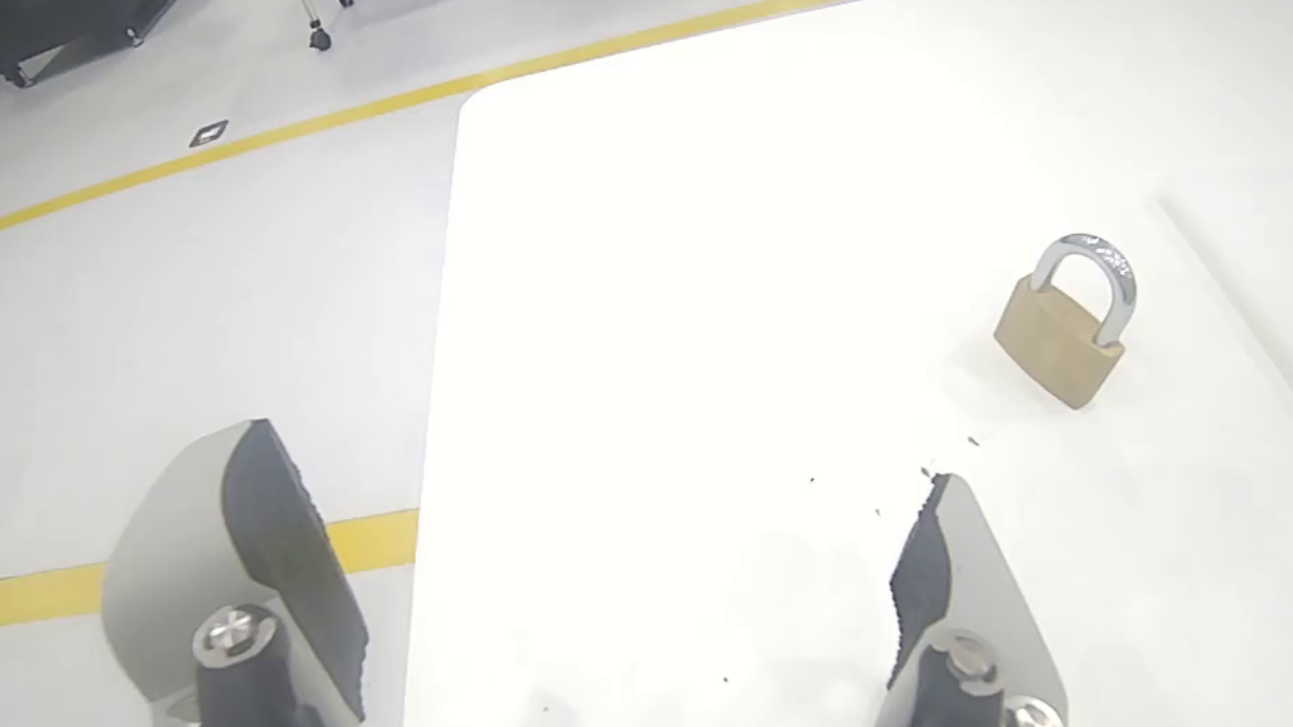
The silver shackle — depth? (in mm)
207 mm.
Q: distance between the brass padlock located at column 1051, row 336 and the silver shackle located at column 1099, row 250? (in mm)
40 mm.
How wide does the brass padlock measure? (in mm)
42 mm.
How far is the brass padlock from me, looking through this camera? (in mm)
239 mm.
